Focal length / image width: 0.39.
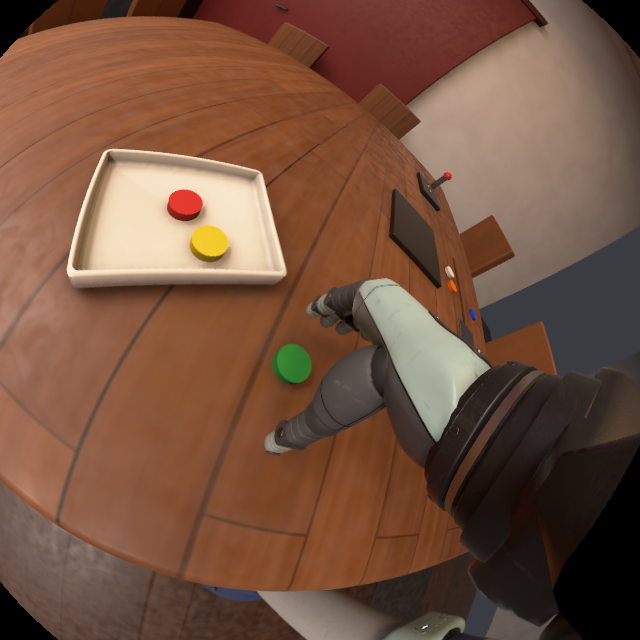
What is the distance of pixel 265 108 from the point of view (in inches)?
15.88

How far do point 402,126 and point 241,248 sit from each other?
71.46 inches

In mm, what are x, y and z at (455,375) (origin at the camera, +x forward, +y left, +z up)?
(69, -42, -17)

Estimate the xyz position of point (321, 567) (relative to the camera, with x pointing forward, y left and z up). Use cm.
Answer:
(15.7, -0.1, -24.0)

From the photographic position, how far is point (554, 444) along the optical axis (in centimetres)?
2.9

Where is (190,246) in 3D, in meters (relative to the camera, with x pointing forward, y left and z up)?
(0.197, 0.117, 0.066)

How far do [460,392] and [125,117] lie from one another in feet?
1.492

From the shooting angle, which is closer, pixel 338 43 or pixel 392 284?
pixel 392 284

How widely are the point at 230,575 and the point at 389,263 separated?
1.569 feet

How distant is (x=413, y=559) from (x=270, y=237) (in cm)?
46.5

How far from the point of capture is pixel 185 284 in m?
0.192

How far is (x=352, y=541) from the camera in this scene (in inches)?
7.37

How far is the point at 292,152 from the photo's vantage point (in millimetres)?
382

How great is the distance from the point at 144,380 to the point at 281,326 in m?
0.135

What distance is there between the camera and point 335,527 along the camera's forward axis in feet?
0.609

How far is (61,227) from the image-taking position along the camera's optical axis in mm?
123

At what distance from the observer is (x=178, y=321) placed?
0.178m

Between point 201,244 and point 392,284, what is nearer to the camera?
point 392,284

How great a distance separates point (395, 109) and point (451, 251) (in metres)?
1.291

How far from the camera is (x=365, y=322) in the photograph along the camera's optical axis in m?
0.119

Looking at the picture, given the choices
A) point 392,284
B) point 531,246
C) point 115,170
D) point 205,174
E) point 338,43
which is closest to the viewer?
point 392,284

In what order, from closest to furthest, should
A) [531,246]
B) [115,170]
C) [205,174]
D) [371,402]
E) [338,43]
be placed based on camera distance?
[371,402], [115,170], [205,174], [338,43], [531,246]
